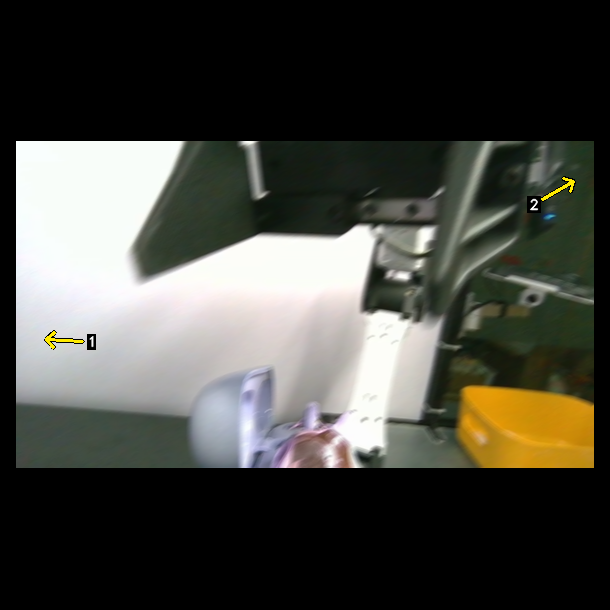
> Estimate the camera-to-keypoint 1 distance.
68.9 cm
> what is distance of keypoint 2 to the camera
232.2 cm
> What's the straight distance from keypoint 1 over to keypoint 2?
319.7 cm
